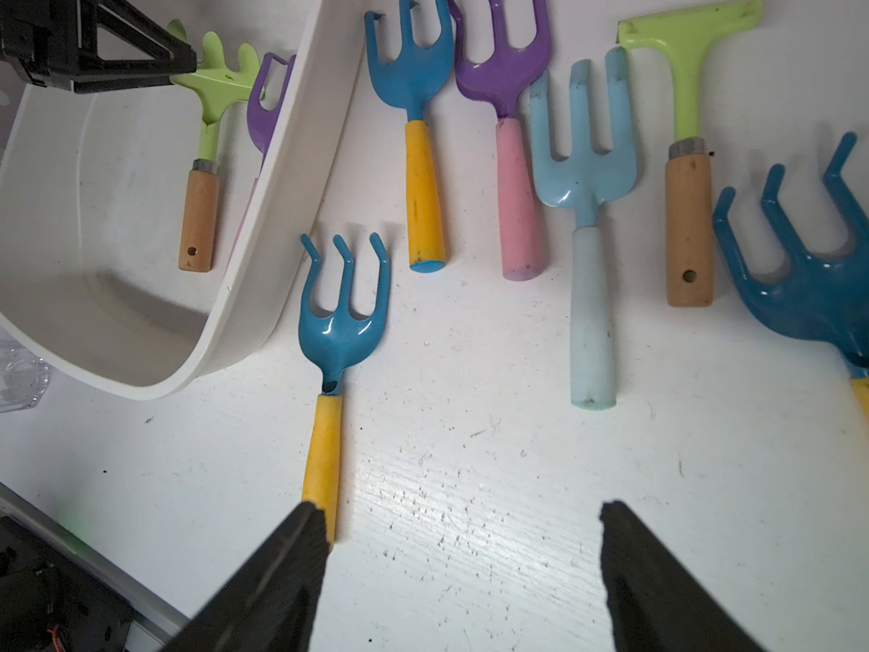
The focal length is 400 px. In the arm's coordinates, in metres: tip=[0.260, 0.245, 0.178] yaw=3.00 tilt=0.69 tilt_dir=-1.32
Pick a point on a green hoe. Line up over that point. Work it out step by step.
Green hoe: pixel (689, 66)
Going straight down, the gripper lands at: (534, 426)
Offset right in the image ≈ 0.096 m
Offset up in the image ≈ 0.194 m
Image right, in the arm's axes = (cos(yaw), sin(yaw)) = (cos(3.00), sin(3.00)) = (-0.990, 0.141)
Image up, in the arm's axes = (-sin(yaw), cos(yaw)) = (-0.141, -0.990)
Move = offset right * image right + offset up * image up = 0.096 * (-0.990, 0.141) + 0.194 * (-0.141, -0.990) = (-0.122, -0.179) m
Goal = tip + move = (0.260, 0.245) + (-0.122, -0.179) = (0.138, 0.066) m
Length of the move = sqrt((-0.122)^2 + (-0.179)^2) = 0.217 m
Already lined up (within 0.02 m)? 0.217 >= 0.02, so no
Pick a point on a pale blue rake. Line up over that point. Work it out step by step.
Pale blue rake: pixel (588, 189)
Going straight down, the gripper lands at: (534, 426)
Offset right in the image ≈ 0.038 m
Offset up in the image ≈ 0.139 m
Image right, in the arm's axes = (cos(yaw), sin(yaw)) = (cos(3.00), sin(3.00)) = (-0.990, 0.141)
Image up, in the arm's axes = (-sin(yaw), cos(yaw)) = (-0.141, -0.990)
Move = offset right * image right + offset up * image up = 0.038 * (-0.990, 0.141) + 0.139 * (-0.141, -0.990) = (-0.057, -0.132) m
Goal = tip + move = (0.260, 0.245) + (-0.057, -0.132) = (0.203, 0.113) m
Length of the move = sqrt((-0.057)^2 + (-0.132)^2) = 0.144 m
Already lined up (within 0.02 m)? 0.144 >= 0.02, so no
